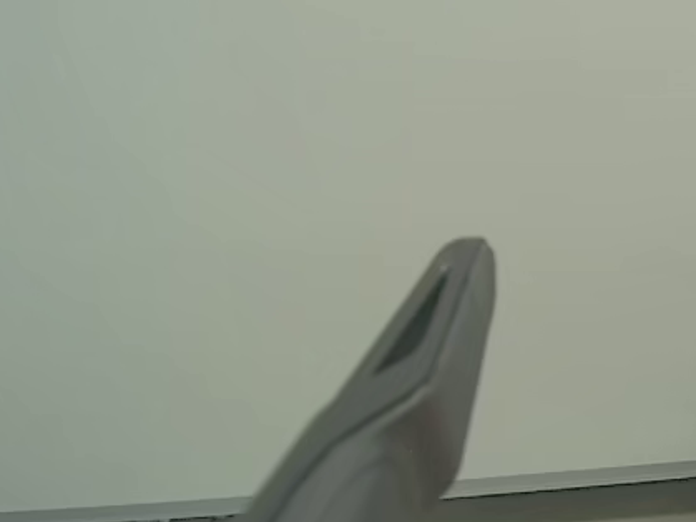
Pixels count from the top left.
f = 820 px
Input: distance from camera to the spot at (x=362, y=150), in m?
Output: 0.713
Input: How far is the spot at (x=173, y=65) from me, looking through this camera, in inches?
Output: 28.7
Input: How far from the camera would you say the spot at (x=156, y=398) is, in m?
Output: 0.869
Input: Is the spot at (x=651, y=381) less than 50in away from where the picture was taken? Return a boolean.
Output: True
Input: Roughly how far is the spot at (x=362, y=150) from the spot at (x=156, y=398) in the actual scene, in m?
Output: 0.324
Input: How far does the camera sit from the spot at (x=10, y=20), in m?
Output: 0.751
